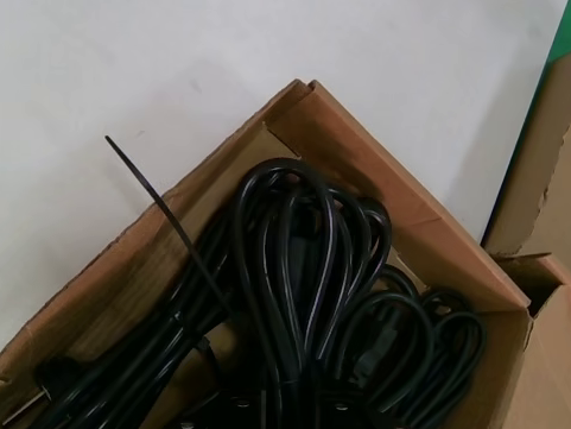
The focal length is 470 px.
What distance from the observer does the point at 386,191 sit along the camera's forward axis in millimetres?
257

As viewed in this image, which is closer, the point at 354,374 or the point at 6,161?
the point at 6,161

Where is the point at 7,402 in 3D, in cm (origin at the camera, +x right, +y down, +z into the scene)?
(-10.8, 7.3, 17.6)

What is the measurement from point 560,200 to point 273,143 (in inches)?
10.96

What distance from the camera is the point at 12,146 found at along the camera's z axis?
204mm

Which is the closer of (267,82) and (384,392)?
(384,392)

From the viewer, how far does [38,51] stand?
21.7 cm

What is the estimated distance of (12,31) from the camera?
21.2cm

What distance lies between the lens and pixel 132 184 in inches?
8.96

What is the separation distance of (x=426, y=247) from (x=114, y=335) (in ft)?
0.578

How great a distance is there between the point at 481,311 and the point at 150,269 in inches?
7.85

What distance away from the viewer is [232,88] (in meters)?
0.267

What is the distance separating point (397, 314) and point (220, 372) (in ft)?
0.342

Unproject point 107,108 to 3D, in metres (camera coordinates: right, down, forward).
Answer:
(-0.090, -0.053, 0.229)

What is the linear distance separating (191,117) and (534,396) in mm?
254

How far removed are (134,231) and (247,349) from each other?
80 mm

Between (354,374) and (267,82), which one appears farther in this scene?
(267,82)

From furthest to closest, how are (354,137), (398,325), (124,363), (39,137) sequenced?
(398,325) > (354,137) > (39,137) > (124,363)

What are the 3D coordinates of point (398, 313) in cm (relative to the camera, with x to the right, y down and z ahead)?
(6.3, 5.5, 26.5)

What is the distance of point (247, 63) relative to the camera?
27.5 centimetres

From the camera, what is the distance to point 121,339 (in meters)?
0.191

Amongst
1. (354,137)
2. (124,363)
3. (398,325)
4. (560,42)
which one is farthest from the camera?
(560,42)

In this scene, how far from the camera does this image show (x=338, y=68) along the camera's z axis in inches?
12.23
